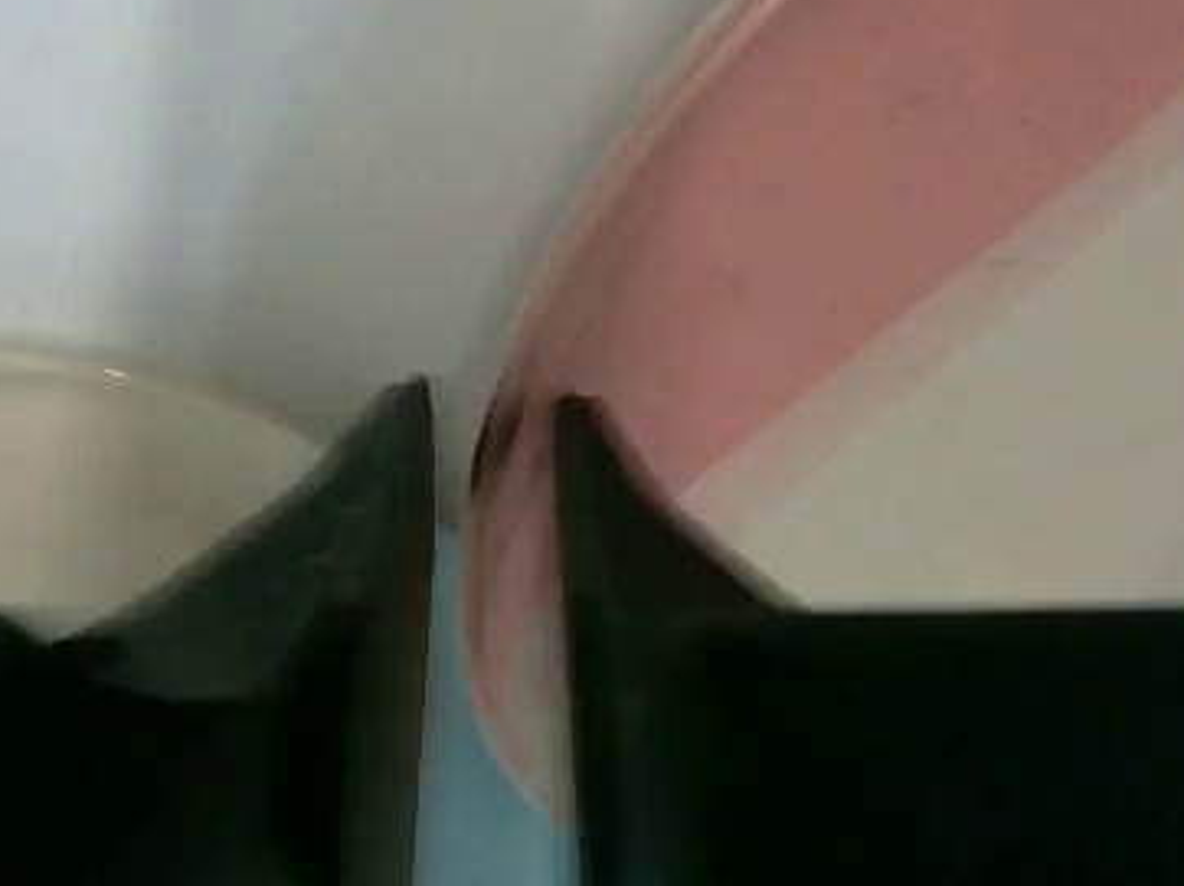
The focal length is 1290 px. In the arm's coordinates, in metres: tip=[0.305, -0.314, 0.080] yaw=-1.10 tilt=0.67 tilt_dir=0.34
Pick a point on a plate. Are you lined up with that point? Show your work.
Plate: pixel (1097, 237)
Going straight down, the gripper lands at: (476, 290)
Offset right in the picture ≈ 0.096 m
Offset up in the picture ≈ 0.010 m
Picture right, in the arm's axes = (cos(yaw), sin(yaw)) = (cos(-1.10), sin(-1.10)) = (0.454, -0.891)
Picture up, in the arm's axes = (-sin(yaw), cos(yaw)) = (0.891, 0.454)
Move = offset right × picture right + offset up × picture up = 0.096 × (0.454, -0.891) + 0.010 × (0.891, 0.454) = (0.052, -0.081) m
Goal = tip + move = (0.305, -0.314) + (0.052, -0.081) = (0.357, -0.395) m
Length of the move = √(0.052² + (-0.081)²) = 0.096 m
Lined up (within 0.02 m)? 0.096 ≥ 0.02, so no
